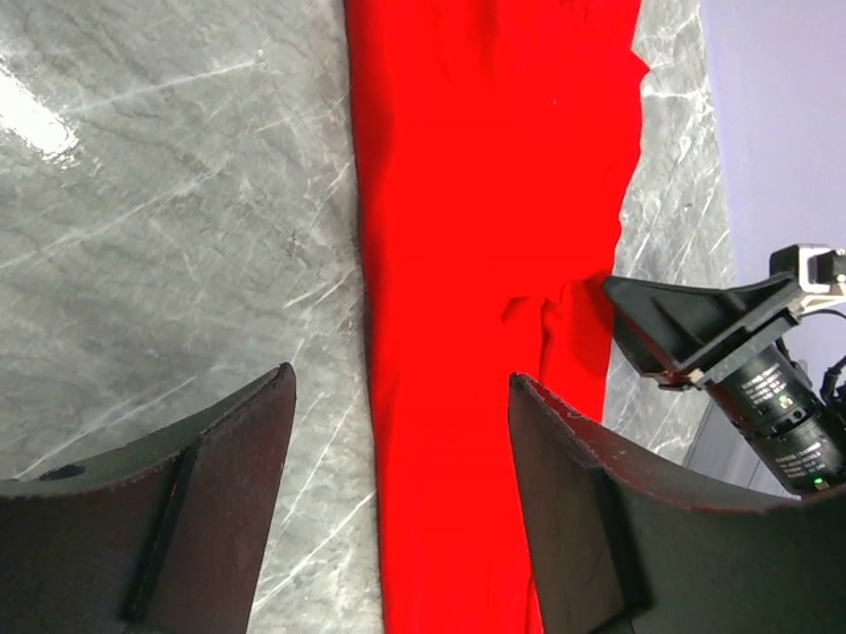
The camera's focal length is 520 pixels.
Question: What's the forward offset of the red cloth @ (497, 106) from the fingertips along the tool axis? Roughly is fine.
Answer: Roughly 19 cm.

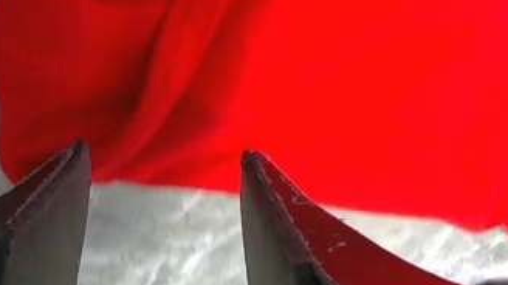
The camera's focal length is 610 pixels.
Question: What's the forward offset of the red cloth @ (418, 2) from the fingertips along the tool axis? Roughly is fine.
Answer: Roughly 6 cm.

